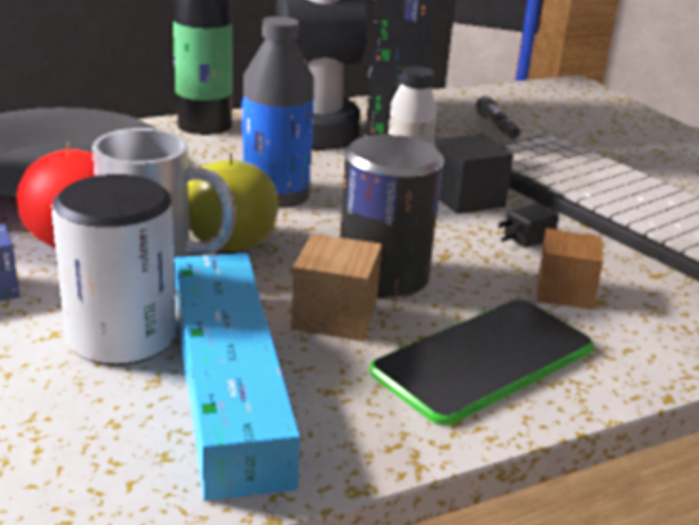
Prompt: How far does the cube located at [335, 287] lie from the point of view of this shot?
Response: 63.3 cm

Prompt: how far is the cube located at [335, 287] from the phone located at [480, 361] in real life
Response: 11.2 cm

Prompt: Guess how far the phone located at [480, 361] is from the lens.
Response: 62.3 cm

